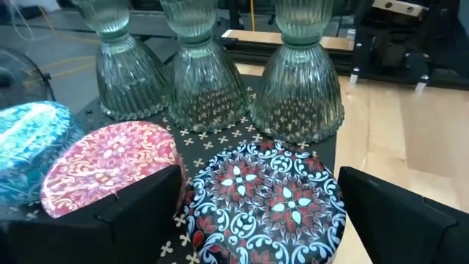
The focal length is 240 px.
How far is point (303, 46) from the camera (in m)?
0.142
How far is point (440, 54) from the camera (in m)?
0.222
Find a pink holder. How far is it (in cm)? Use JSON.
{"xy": [111, 165], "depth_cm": 11.3}
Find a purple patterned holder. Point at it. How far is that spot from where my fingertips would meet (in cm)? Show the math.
Where the fingertips would meet: pixel (258, 176), depth ~ 11.0 cm
Purple patterned holder: pixel (267, 202), depth ~ 9.3 cm
Ahead = object depth - fingertip depth = 9.3 - 11.0 = -1.7 cm
Right of the fingertips ~ 0.2 cm
Down from the fingertips ~ 0.7 cm
Straight-line distance = sqrt(ahead**2 + right**2 + down**2) = sqrt((-1.7)**2 + 0.2**2 + 0.7**2) = 1.8 cm
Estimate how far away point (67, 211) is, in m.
0.098
